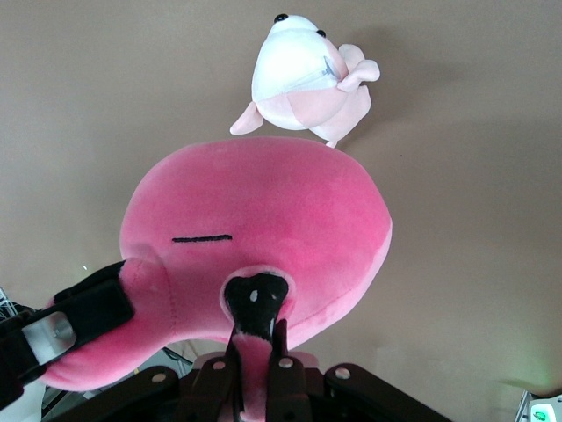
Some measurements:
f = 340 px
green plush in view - No
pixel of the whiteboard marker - Not found
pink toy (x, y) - (263, 237)
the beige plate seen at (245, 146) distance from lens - Not in view
